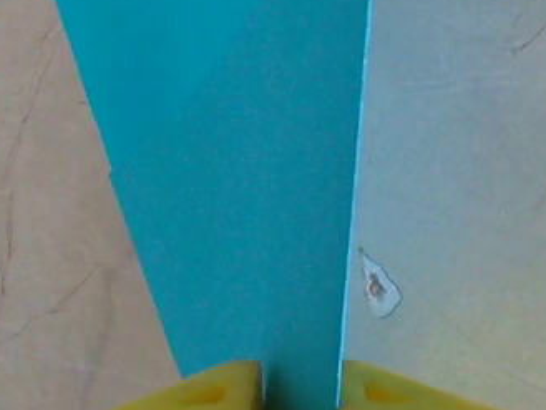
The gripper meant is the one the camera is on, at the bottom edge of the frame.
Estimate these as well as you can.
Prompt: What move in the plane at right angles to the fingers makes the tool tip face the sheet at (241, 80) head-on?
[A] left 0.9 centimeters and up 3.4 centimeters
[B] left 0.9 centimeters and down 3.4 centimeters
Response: [A]

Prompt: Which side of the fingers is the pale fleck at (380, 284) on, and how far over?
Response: right 1.5 centimeters

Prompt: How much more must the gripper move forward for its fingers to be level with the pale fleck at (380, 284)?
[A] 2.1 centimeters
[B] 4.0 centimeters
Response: [A]

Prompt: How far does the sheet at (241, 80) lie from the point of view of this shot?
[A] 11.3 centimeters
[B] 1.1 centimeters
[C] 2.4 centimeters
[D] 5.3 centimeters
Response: [A]

